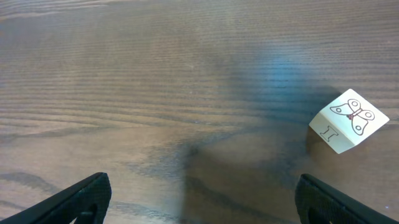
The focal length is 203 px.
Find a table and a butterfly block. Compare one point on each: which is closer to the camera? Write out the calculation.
Table: at (156, 74), depth ≈ 21.8 cm
Butterfly block: at (349, 121), depth ≈ 13.3 cm
Comparison: 13.3 < 21.8
Answer: butterfly block
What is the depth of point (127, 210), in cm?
16.9
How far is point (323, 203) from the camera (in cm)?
7.5
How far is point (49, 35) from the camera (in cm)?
28.3
